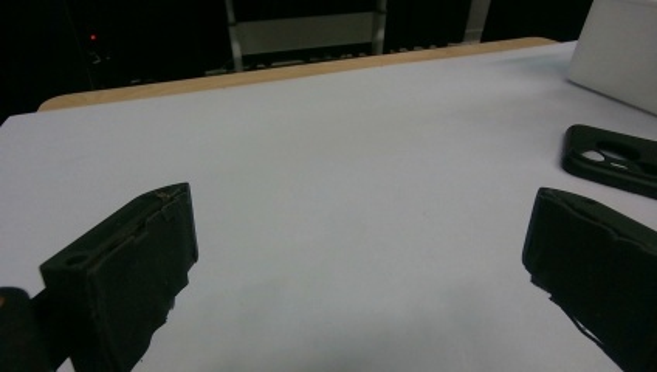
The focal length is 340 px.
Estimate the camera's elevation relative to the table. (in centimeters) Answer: 15.1 cm
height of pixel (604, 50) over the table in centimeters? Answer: 4.5 cm
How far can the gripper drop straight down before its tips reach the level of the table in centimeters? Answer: 7.4 cm
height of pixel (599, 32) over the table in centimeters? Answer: 6.0 cm
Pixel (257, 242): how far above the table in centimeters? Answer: 0.0 cm
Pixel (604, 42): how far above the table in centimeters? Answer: 5.2 cm
